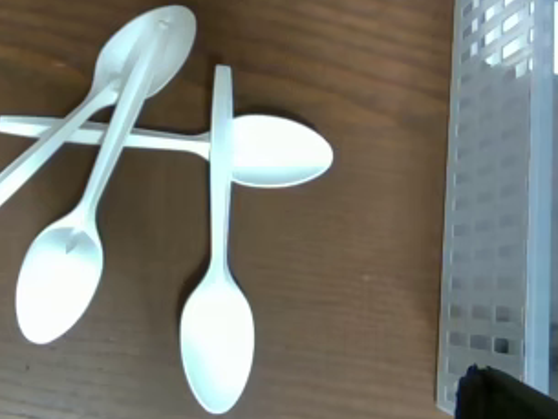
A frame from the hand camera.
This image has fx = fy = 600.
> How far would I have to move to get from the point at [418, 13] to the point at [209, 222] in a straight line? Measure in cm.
17.0 cm
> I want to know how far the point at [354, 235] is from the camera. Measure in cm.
32.3 cm
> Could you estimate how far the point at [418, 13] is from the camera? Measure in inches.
13.8 in
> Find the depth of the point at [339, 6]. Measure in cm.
33.8 cm
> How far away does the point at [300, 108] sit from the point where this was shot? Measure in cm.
32.4 cm
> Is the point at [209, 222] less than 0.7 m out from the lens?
Yes
